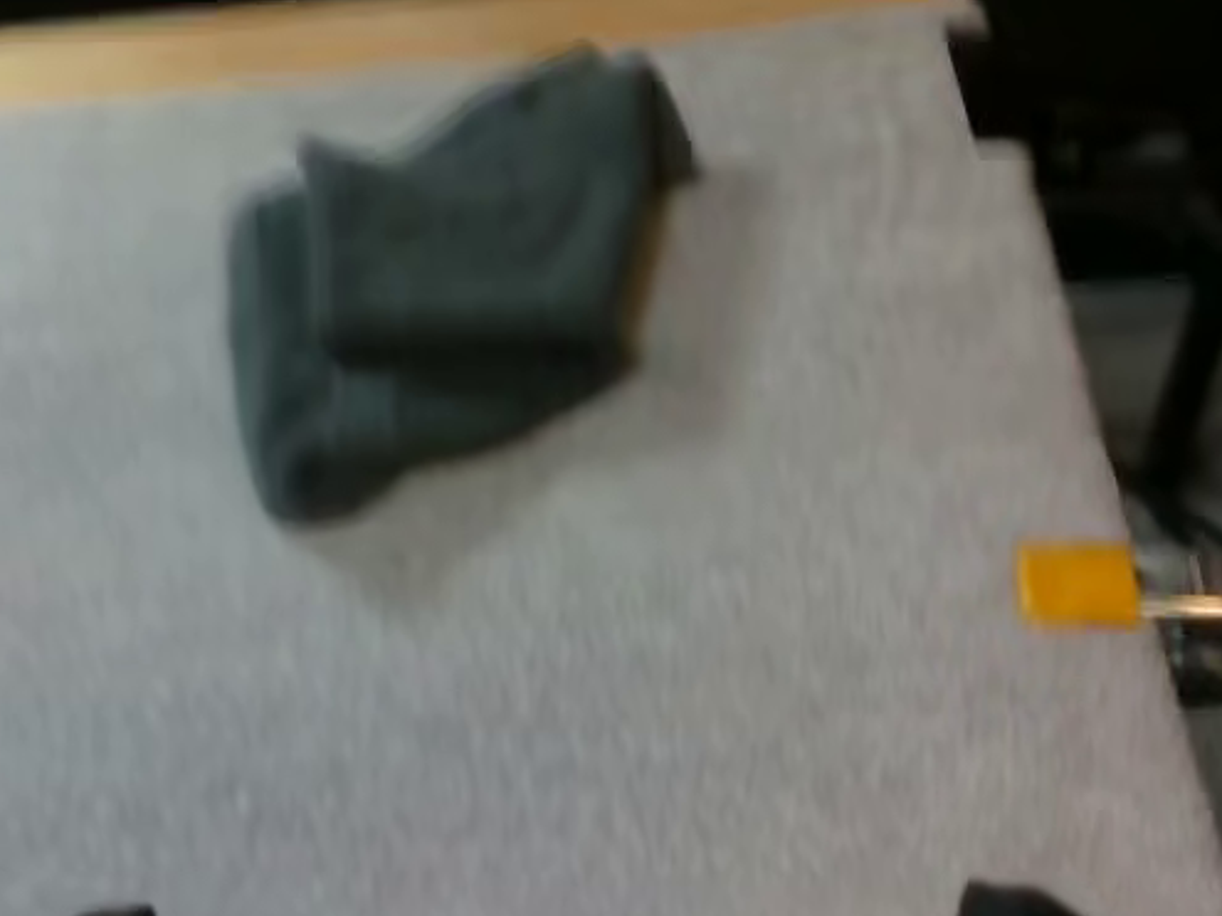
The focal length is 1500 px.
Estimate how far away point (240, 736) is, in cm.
48.1
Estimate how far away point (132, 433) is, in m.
0.560
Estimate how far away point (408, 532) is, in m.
0.512
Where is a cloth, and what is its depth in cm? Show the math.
Position in the image: (430, 299)
Edges: (234, 360), (645, 220)
Apparent span = √((645 − 234)² + (360 − 220)²) = 434 px
Physical span ≈ 16.2 cm
Distance from the camera = focal length × physical span / apparent span = 1500 × 16.2 / 434 = 56.0 cm
